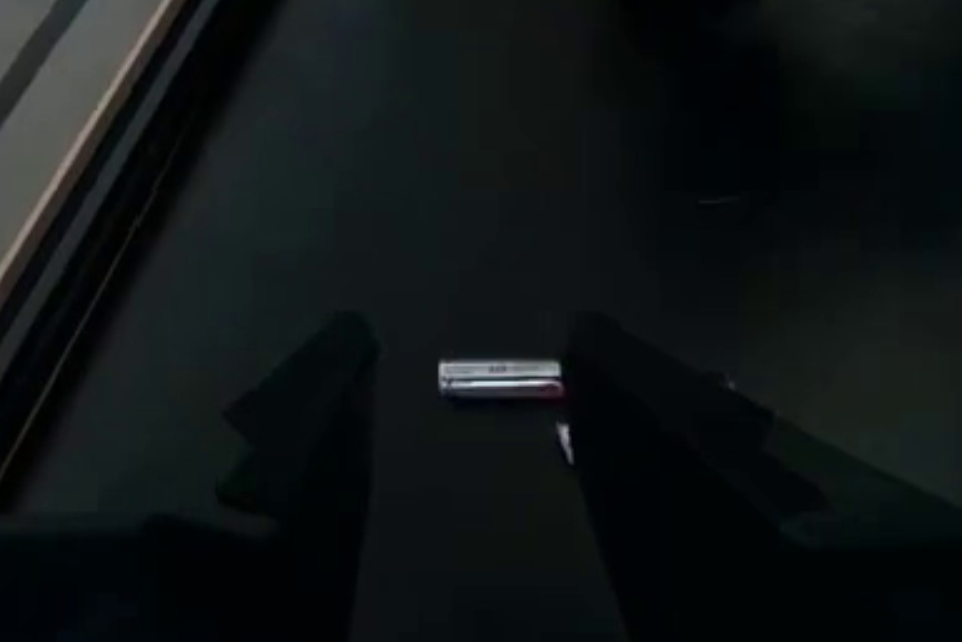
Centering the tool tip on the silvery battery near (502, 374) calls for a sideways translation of 2.0 cm right.
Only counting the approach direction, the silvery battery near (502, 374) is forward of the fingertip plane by 8.3 cm.
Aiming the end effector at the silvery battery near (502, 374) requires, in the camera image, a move down.
